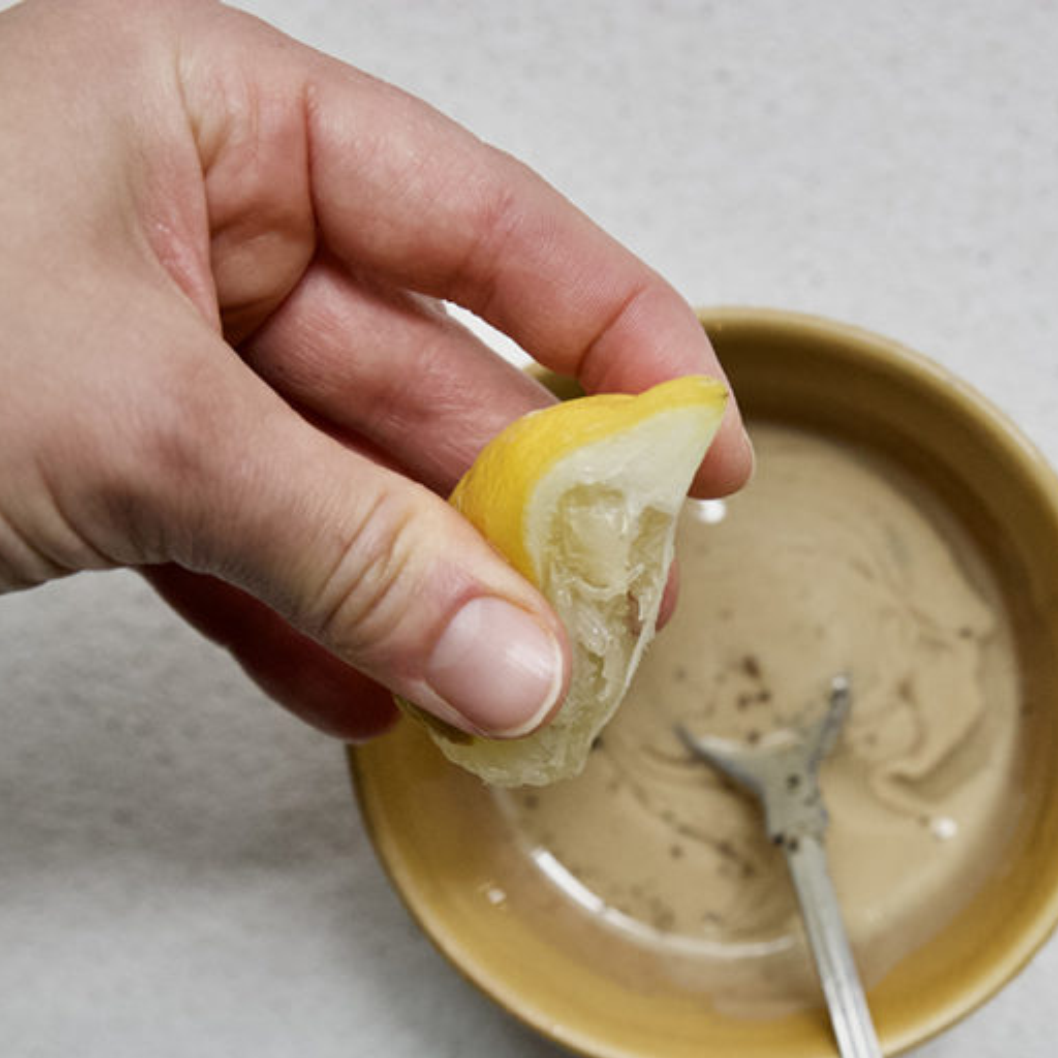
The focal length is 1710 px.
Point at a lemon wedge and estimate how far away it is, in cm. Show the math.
Location: (587, 546)
Edge pixels: (519, 784), (629, 393)
Apparent span = √((629 - 519)² + (784 - 393)²) = 406 px
Physical span ≈ 5.3 cm
Depth = focal length · physical span / apparent span = 1710 · 5.3 / 406 = 22.3 cm
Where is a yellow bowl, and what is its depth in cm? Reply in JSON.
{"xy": [1050, 773], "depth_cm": 28.5}
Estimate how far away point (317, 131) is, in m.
0.252
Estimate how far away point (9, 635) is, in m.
0.302
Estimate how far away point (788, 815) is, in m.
0.284
